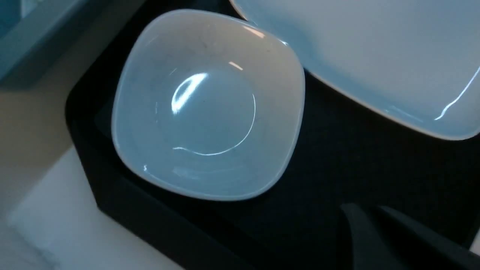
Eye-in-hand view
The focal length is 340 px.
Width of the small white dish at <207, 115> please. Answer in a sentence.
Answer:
The real width of the small white dish at <207, 115> is roughly 12.7 centimetres.
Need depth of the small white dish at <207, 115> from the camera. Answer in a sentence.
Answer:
Seen from the camera, the small white dish at <207, 115> lies at a depth of 25.5 centimetres.
